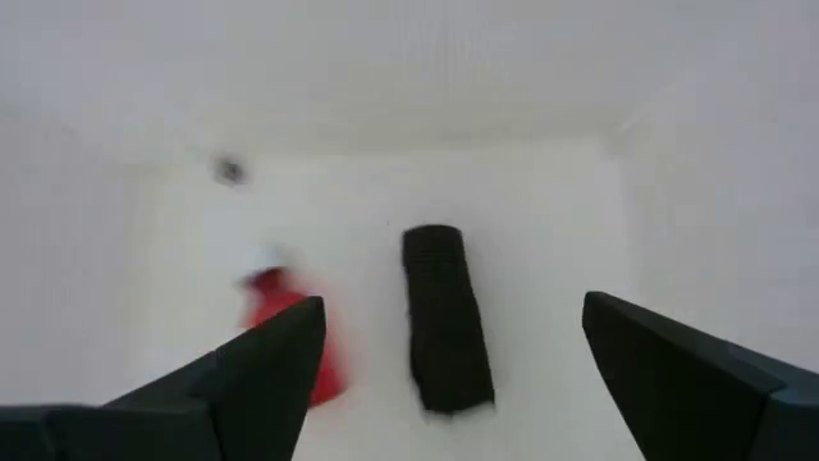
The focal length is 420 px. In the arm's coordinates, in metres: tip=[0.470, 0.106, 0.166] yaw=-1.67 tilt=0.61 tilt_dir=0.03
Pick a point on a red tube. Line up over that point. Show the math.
Red tube: at (273, 300)
Spot straight below the gripper: (453, 326)
Gap right in the image ≈ -0.120 m
Gap up in the image ≈ 0.019 m
Image right, in the arm's axes = (cos(yaw), sin(yaw)) = (cos(-1.67), sin(-1.67)) = (-0.099, -0.995)
Image up, in the arm's axes = (-sin(yaw), cos(yaw)) = (0.995, -0.099)
Move = gap right · image right + gap up · image up = -0.120 · (-0.099, -0.995) + 0.019 · (0.995, -0.099) = (0.031, 0.118) m
New position = tip + move = (0.470, 0.106) + (0.031, 0.118) = (0.501, 0.224) m
Distance to move = √(0.031² + 0.118²) = 0.122 m
Lined up already (within 0.02 m)? 0.122 ≥ 0.02, so no
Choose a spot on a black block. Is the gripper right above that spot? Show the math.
Black block: at (447, 337)
Spot straight below the gripper: (453, 326)
Gap right in the image ≈ -0.003 m
Gap up in the image ≈ -0.006 m
Image right, in the arm's axes = (cos(yaw), sin(yaw)) = (cos(-1.67), sin(-1.67)) = (-0.099, -0.995)
Image up, in the arm's axes = (-sin(yaw), cos(yaw)) = (0.995, -0.099)
Move = gap right · image right + gap up · image up = -0.003 · (-0.099, -0.995) + (-0.006) · (0.995, -0.099) = (-0.006, 0.004) m
New position = tip + move = (0.470, 0.106) + (-0.006, 0.004) = (0.464, 0.110) m
Distance to move = √((-0.006)² + 0.004²) = 0.007 m
Lined up (within 0.02 m)? 0.007 < 0.02, so yes
